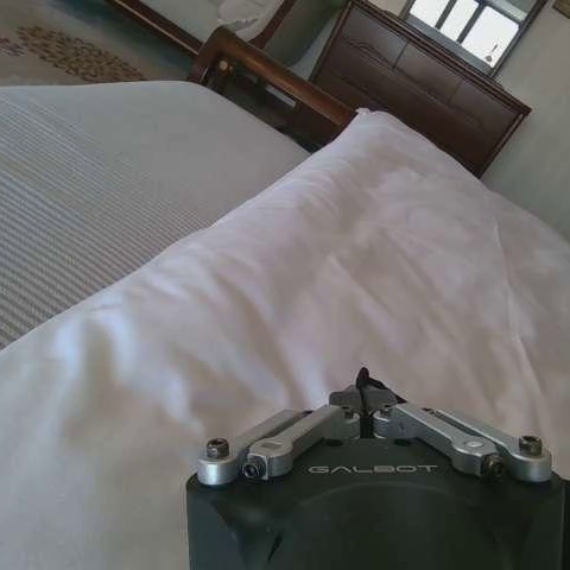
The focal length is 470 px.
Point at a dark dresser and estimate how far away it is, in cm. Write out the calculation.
Location: (377, 64)
Opposite edges: (331, 36), (505, 142)
Size in the image = √((505 - 331)² + (142 - 36)²) = 204 px
True size ≈ 112.6 cm
Distance from the camera = focal length × true size / size in the image = 470 × 112.6 / 204 = 259.4 cm
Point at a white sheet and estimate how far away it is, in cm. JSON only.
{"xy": [377, 258], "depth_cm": 48.8}
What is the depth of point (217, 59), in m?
1.306
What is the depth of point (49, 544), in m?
0.147
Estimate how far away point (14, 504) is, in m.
0.152
